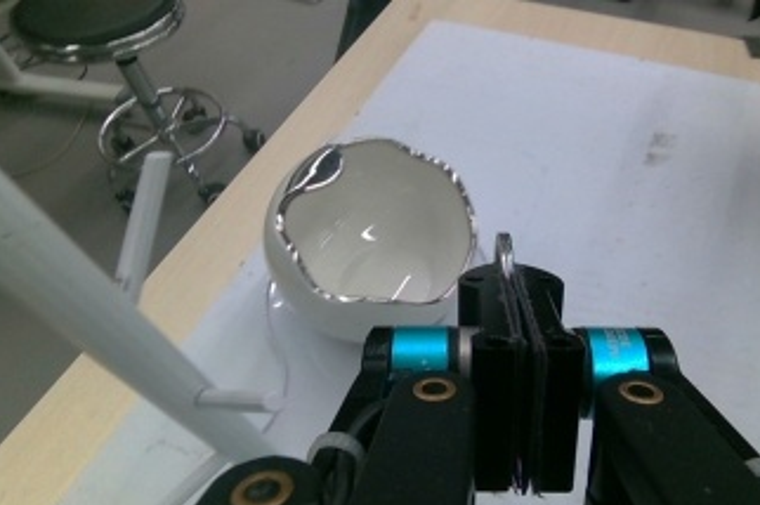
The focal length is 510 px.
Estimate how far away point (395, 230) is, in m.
0.379
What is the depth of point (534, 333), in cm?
8.8
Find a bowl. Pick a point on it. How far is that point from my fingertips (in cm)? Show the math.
Where the fingertips would meet: at (499, 317), depth ~ 11.4 cm
Bowl: at (369, 223), depth ~ 37.2 cm
Forward = object depth - fingertip depth = 37.2 - 11.4 = 25.8 cm
Right of the fingertips ~ -7.2 cm
Down from the fingertips ~ -5.1 cm
Distance = sqrt(forward**2 + right**2 + down**2) = sqrt(25.8**2 + (-7.2)**2 + (-5.1)**2) = 27.3 cm
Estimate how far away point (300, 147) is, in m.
0.512
